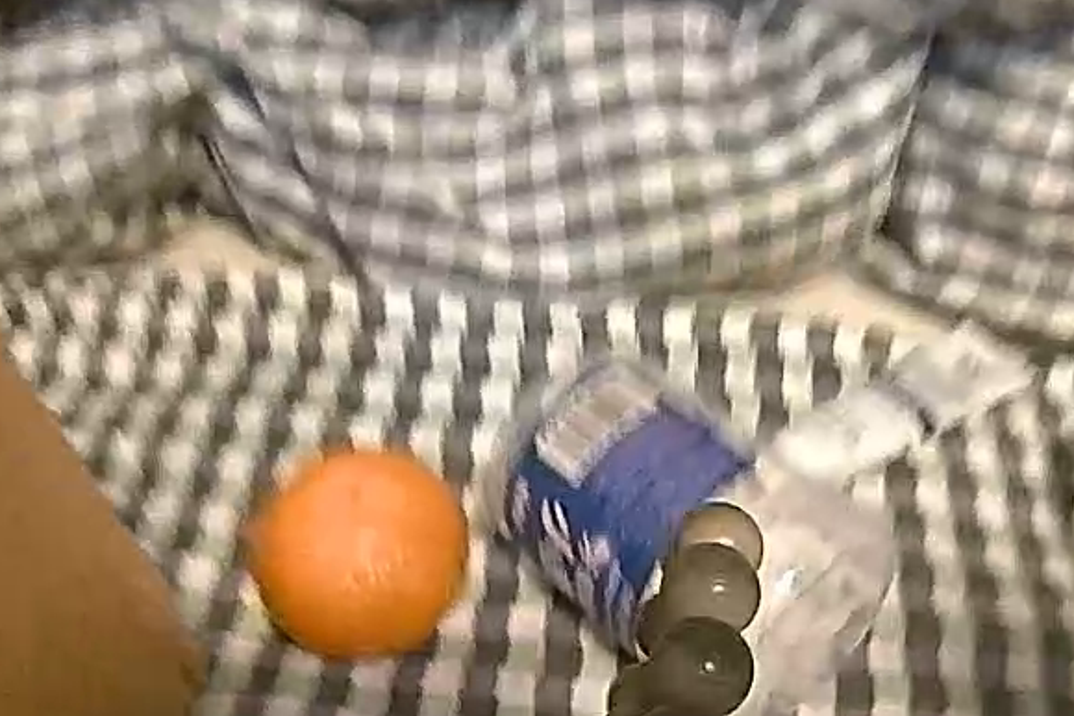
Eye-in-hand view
The orange fruit seen at x=358, y=544 measures 5.5 cm across.
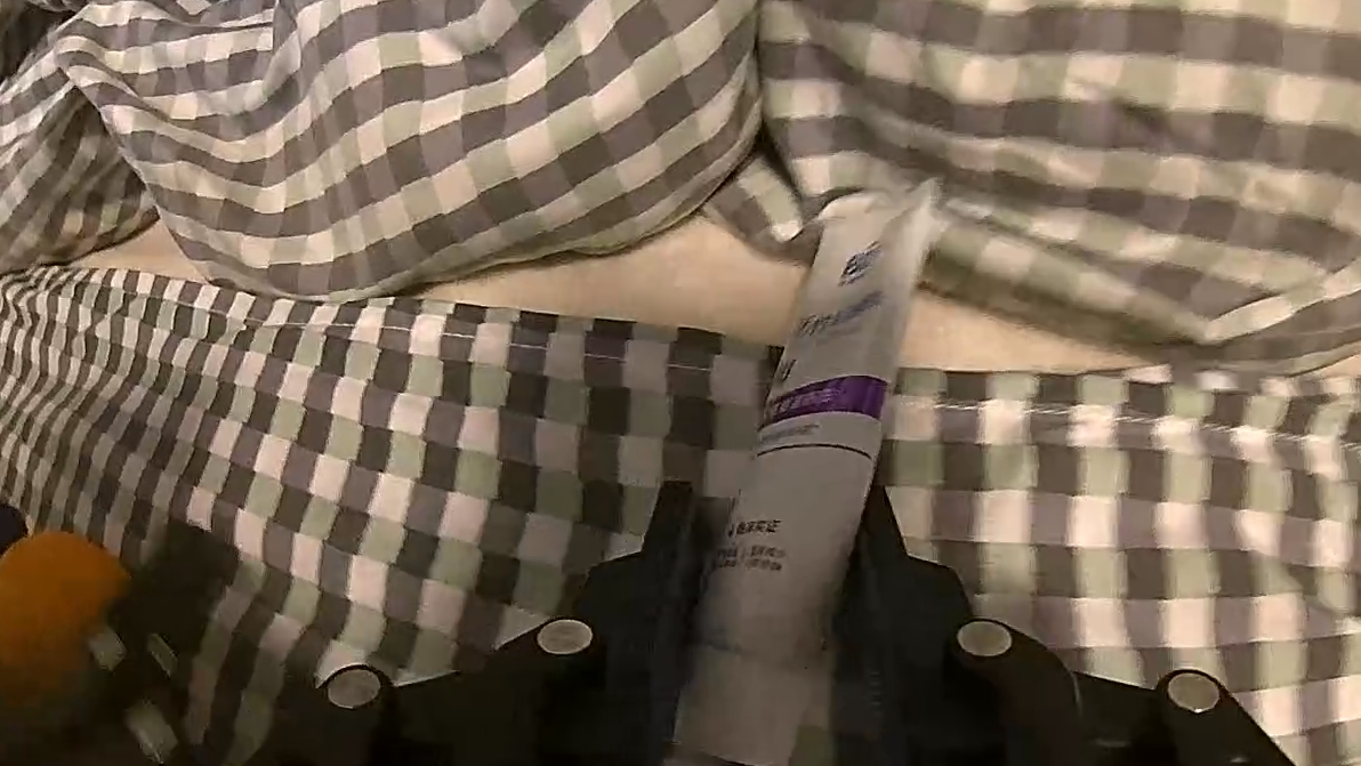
The small tube seen at x=775, y=567 measures 2.1 cm across.
